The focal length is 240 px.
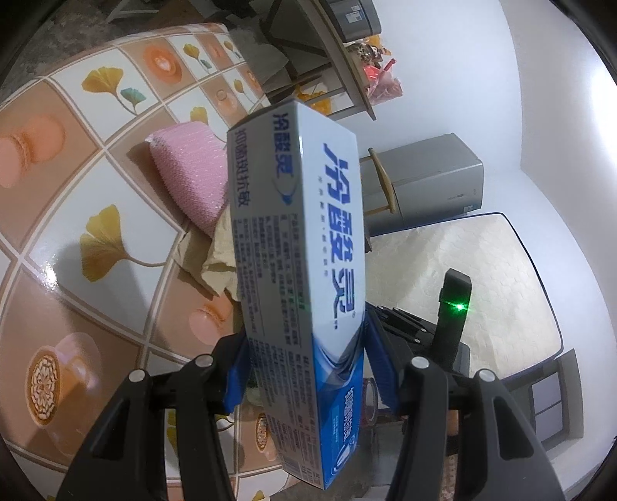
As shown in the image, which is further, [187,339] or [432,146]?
[432,146]

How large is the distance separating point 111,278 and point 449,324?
0.250 metres

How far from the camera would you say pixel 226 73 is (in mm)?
297

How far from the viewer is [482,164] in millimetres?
1458

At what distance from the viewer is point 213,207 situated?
0.581 feet

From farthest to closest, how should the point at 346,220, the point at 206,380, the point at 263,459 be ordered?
the point at 263,459
the point at 346,220
the point at 206,380

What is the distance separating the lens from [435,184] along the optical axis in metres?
1.703

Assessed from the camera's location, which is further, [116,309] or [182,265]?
[182,265]

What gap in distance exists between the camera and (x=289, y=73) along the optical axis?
111.3 cm

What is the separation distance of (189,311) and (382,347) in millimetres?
142

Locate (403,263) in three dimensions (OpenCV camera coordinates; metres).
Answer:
(0.755, 0.029, 1.775)

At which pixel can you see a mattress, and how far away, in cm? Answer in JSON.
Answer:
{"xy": [508, 295], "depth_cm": 127.6}

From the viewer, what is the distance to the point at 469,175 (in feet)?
5.144

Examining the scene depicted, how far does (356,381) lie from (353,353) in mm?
20

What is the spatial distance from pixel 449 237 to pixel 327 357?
2.052 meters

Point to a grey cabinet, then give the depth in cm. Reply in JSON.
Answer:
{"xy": [424, 185], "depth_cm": 172.3}

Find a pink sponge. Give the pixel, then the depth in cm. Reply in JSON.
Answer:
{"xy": [189, 169], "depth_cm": 15.7}

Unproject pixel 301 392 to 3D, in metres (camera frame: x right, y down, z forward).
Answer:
(-0.003, 0.054, 0.085)

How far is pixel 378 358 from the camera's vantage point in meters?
0.089

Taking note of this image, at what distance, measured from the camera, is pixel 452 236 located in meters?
1.737
